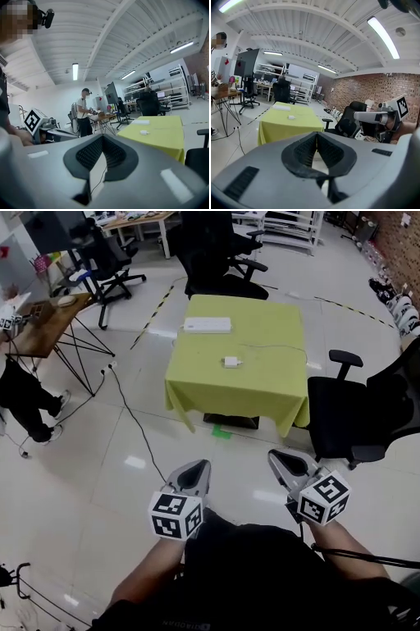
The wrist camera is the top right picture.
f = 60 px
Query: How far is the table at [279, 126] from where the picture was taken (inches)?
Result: roughly 18.6 in
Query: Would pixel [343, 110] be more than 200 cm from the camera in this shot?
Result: yes
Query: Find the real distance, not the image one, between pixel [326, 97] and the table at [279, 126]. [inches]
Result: roughly 195.8 in
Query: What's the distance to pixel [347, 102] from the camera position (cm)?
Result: roughly 290.2 cm
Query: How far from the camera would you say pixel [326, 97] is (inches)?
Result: roughly 205.3 in
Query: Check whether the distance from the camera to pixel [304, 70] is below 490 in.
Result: yes
